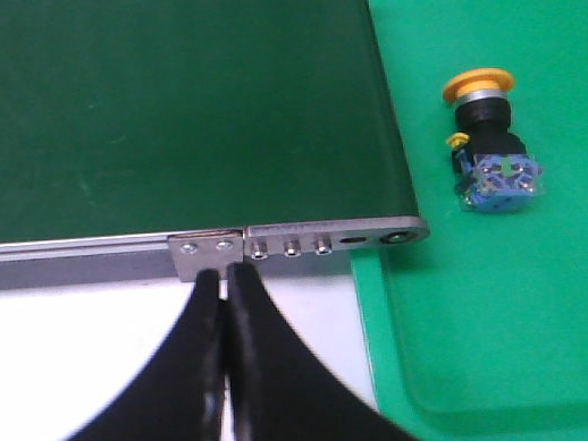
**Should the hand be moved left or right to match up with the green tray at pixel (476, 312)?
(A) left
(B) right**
B

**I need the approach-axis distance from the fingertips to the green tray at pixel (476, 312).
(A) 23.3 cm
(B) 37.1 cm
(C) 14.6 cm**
C

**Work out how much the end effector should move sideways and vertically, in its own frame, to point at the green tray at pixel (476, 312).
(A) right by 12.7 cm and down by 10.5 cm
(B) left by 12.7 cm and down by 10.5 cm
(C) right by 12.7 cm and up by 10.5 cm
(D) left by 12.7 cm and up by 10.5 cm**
A

